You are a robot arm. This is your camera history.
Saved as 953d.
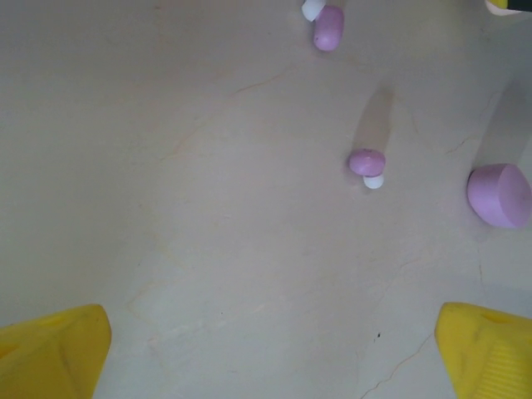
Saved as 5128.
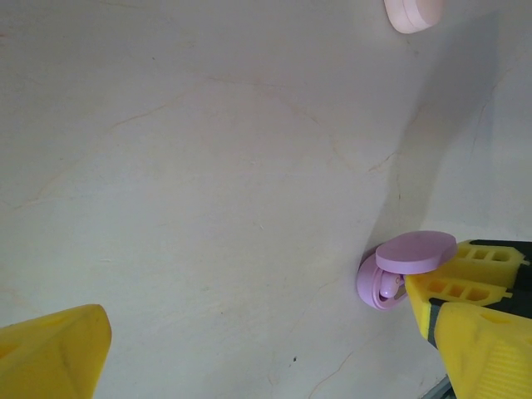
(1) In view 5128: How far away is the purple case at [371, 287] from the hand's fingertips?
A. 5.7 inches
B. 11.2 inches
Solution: A
